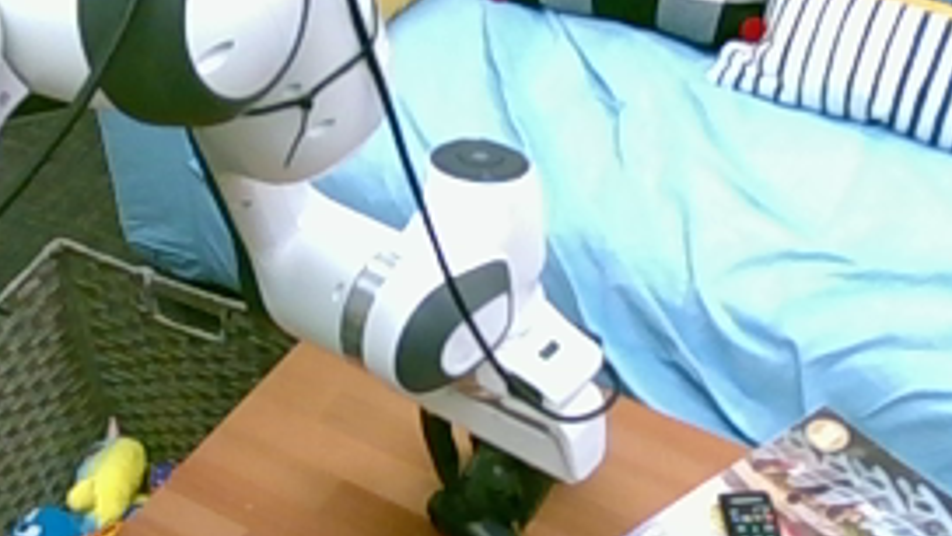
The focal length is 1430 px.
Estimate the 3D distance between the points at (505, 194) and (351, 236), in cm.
10.6
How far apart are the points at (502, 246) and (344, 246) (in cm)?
10.5
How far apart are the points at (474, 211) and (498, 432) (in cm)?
22.7
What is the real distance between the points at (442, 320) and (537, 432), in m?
0.194
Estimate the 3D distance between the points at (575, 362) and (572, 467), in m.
0.085
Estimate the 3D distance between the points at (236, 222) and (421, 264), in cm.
12.2
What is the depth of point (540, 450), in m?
1.087
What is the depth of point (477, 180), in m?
0.938
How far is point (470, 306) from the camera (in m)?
0.920
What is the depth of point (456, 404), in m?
1.125
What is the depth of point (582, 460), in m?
1.068
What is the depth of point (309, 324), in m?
0.959
